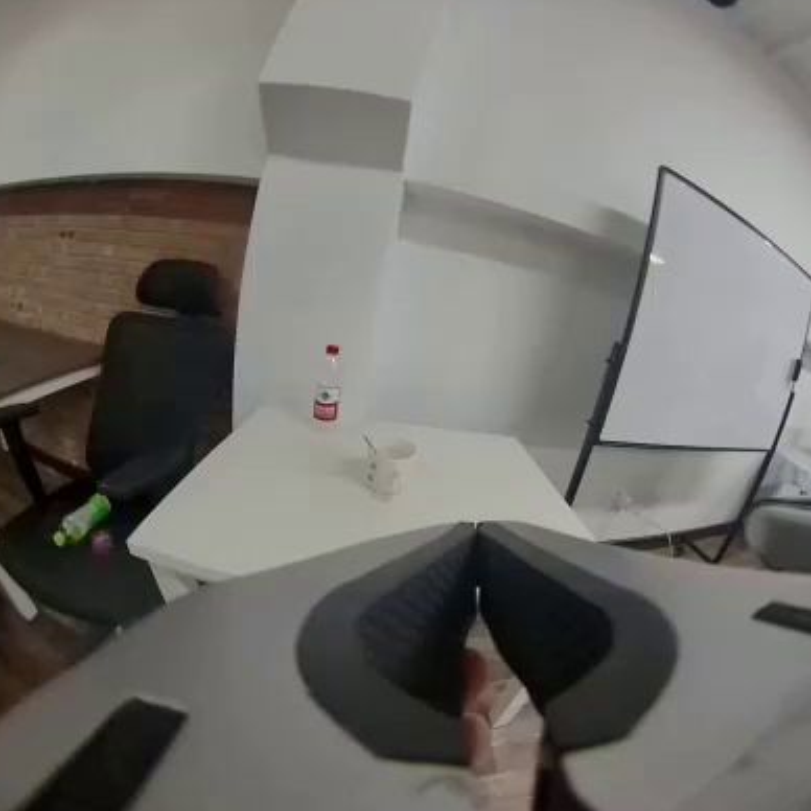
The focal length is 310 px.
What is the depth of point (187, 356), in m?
0.877
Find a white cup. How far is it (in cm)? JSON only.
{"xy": [389, 462], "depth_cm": 59.3}
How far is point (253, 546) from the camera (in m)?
0.402
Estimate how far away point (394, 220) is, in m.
0.830
